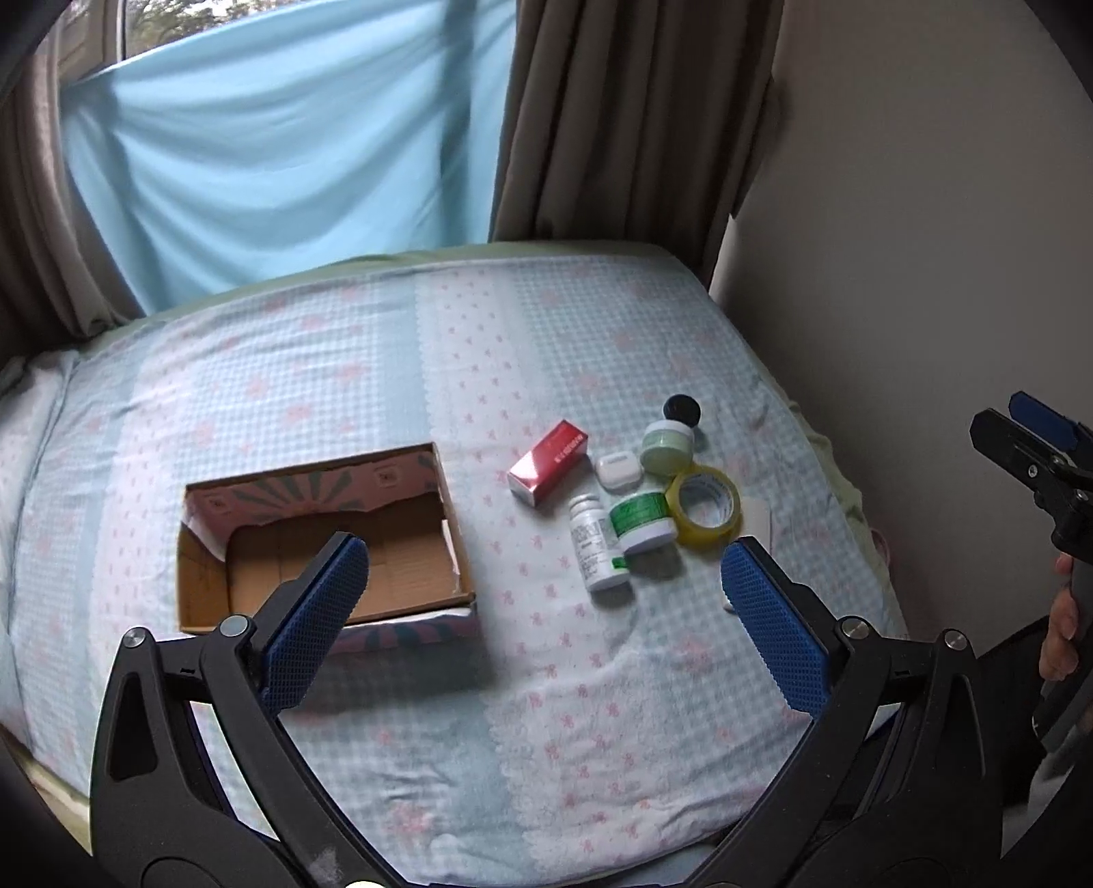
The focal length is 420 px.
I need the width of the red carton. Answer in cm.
roughly 5.6 cm
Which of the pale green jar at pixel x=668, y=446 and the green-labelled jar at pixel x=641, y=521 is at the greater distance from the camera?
the pale green jar
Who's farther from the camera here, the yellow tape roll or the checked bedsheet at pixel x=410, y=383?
the checked bedsheet
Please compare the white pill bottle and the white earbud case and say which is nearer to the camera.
the white pill bottle
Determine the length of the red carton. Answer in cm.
roughly 12.2 cm
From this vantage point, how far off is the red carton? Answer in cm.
roughly 52.7 cm
